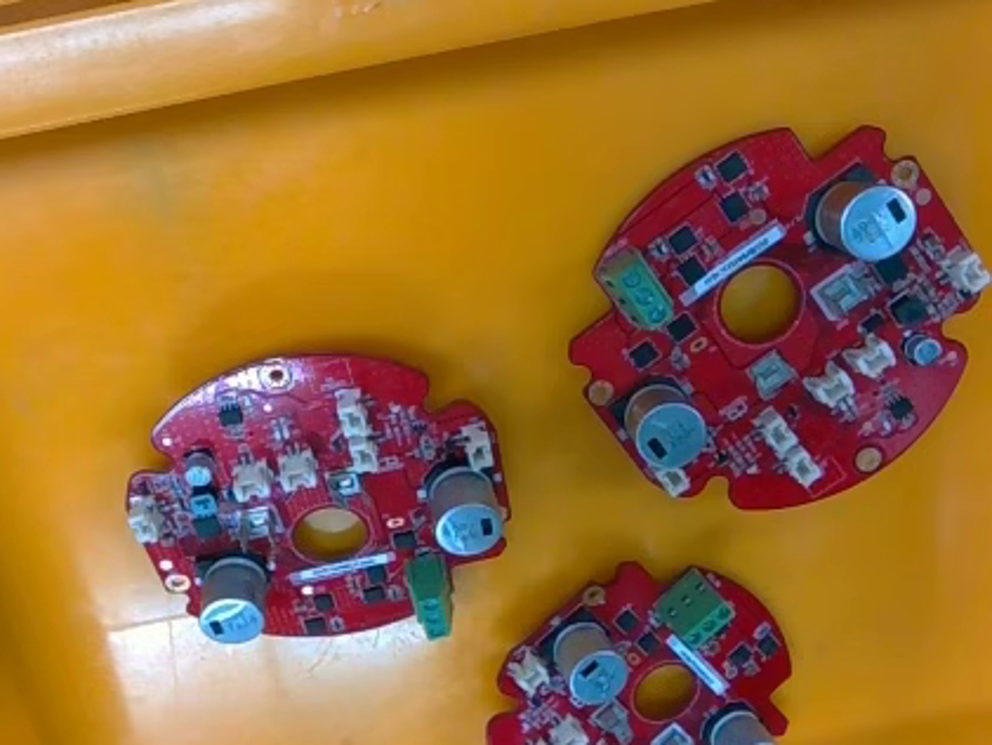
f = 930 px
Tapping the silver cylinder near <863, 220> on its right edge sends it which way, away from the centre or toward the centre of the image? toward the centre
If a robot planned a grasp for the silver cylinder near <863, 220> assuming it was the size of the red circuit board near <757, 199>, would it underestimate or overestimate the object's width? overestimate
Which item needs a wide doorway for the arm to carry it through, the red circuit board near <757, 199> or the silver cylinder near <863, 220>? the red circuit board
